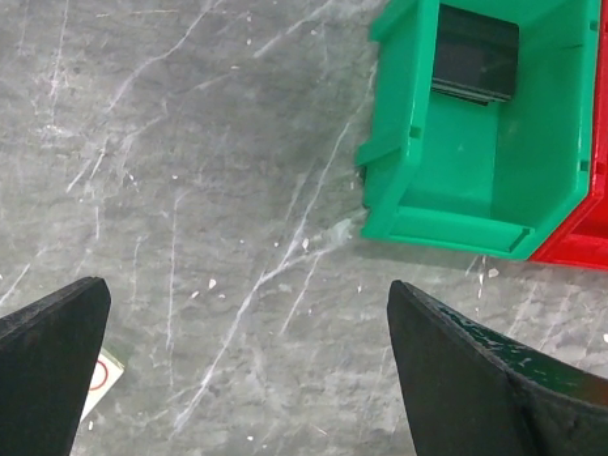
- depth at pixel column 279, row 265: 33.8 cm
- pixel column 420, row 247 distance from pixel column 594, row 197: 11.0 cm
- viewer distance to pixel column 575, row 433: 6.9 cm
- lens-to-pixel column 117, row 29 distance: 31.8 cm
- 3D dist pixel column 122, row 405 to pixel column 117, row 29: 23.6 cm
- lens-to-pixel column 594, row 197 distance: 31.6 cm
